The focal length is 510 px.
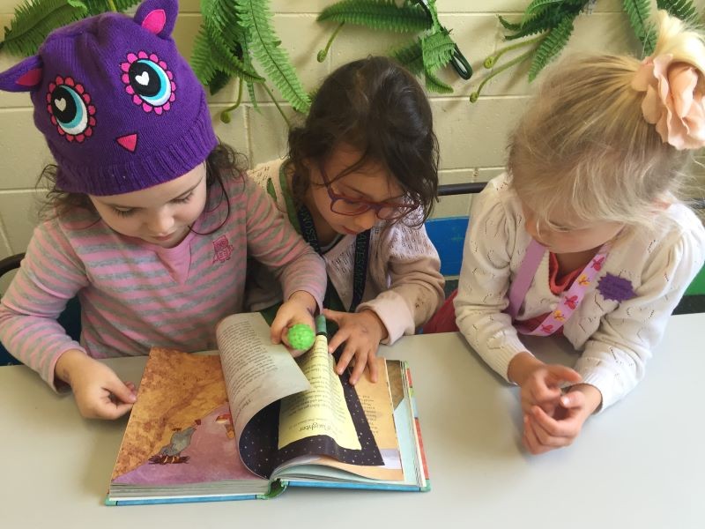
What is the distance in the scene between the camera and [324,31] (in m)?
1.31

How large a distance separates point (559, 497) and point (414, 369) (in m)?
0.27

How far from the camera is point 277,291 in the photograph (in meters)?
1.07

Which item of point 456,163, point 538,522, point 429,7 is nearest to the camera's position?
point 538,522

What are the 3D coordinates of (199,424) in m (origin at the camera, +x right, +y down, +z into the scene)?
(-0.20, 0.21, 0.68)

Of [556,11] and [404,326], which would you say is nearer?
[404,326]

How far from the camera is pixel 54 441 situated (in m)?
0.68

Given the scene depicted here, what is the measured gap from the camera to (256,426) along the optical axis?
26.1 inches

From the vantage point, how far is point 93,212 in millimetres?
815

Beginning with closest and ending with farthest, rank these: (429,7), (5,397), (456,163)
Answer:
(5,397), (429,7), (456,163)

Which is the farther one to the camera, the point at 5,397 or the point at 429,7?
the point at 429,7

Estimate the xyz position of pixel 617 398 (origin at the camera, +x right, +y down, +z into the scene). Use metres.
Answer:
(0.39, 0.20, 0.75)

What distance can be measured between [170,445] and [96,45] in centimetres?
49

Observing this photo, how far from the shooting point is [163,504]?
603 millimetres

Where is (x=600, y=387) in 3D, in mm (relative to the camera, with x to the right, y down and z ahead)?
(358, 177, 739)

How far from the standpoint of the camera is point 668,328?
900 millimetres

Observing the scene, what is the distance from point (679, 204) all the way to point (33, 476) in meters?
0.93

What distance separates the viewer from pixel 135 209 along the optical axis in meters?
0.72

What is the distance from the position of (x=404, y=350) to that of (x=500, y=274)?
211mm

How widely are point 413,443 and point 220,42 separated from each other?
985mm

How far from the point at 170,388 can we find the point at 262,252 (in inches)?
12.6

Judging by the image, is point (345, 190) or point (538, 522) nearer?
point (538, 522)

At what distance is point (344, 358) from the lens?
0.77 metres
